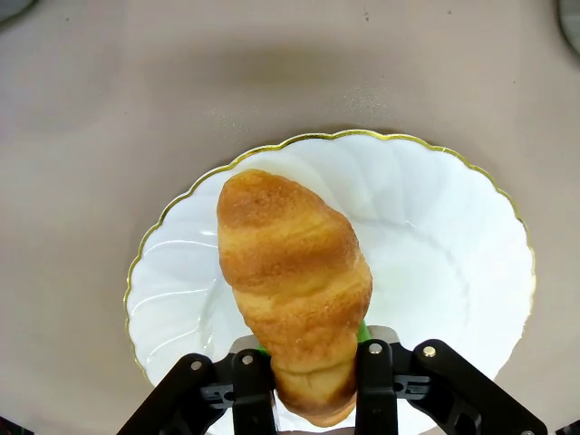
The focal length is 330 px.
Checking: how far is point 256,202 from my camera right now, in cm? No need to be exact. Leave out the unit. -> 10
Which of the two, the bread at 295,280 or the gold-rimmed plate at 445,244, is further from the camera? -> gold-rimmed plate
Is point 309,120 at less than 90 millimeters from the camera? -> No
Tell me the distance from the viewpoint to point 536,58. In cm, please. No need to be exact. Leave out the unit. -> 11
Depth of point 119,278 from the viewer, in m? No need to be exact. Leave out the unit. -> 0.16
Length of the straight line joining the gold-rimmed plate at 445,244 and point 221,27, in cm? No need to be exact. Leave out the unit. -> 13
